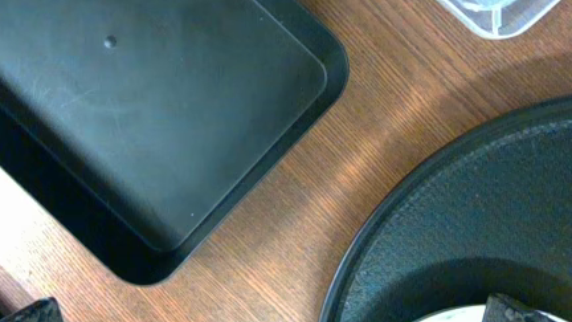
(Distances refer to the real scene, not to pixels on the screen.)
distance from the point at (421,127) to the point at (563,162) ... 9 cm
distance from the point at (88,282) to the point at (191,80) ... 16 cm
distance from the point at (531,200) to the point at (16,8) ... 36 cm
the point at (191,80) depth value ... 28 cm
the point at (421,127) observed depth ... 28 cm
sensor-to-point at (531,200) distance ... 27 cm
